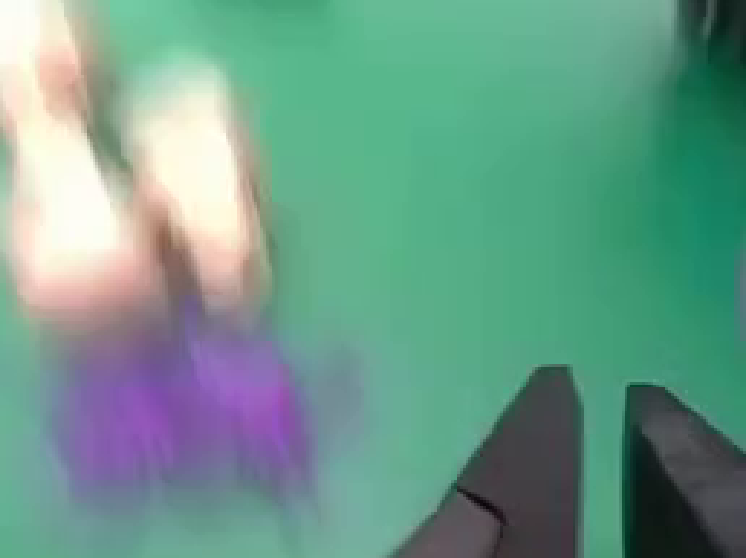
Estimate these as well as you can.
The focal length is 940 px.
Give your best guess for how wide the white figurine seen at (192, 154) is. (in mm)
Just about 20 millimetres.
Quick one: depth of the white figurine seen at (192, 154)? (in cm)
Looks like 17.2 centimetres.
